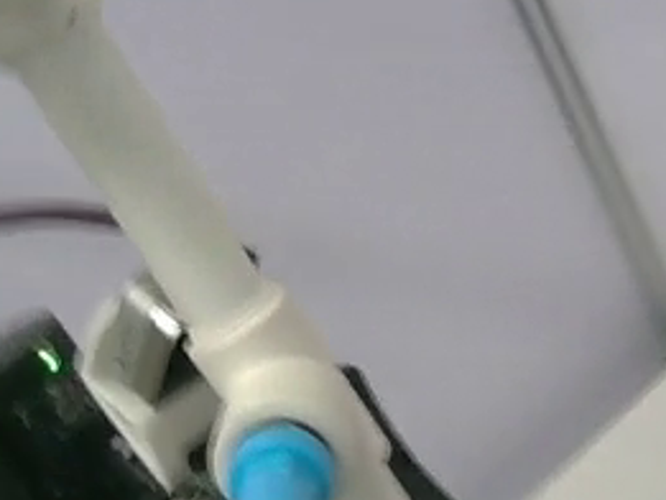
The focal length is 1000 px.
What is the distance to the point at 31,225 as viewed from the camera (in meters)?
0.846

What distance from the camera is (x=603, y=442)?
100.8cm

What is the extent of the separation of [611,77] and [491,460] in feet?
1.374

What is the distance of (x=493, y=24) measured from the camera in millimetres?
1053

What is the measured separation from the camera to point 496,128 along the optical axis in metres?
1.052

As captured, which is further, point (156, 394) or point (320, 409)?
point (156, 394)

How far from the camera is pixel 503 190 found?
3.458 feet

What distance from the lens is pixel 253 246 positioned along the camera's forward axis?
0.929 m

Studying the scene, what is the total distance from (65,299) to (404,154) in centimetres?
35.3

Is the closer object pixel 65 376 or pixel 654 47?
pixel 65 376

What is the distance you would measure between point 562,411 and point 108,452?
0.779 meters

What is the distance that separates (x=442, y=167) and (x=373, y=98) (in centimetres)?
9.8

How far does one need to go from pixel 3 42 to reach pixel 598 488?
0.811 meters

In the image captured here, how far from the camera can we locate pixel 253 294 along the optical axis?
0.967 feet

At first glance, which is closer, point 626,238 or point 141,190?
point 141,190

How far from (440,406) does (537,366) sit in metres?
0.131

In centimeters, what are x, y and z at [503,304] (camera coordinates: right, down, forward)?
(18.2, 5.8, 105.1)

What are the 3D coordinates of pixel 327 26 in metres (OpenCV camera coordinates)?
(-0.002, -0.203, 0.968)

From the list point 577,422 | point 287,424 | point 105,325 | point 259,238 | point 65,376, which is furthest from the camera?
point 577,422

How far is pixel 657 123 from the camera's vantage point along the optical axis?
1.018 metres

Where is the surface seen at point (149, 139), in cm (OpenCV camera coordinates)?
(-4.8, -2.9, 28.1)

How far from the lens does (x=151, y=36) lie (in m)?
0.894

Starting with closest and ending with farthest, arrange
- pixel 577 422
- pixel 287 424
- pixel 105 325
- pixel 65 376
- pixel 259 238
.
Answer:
pixel 287 424, pixel 105 325, pixel 65 376, pixel 259 238, pixel 577 422
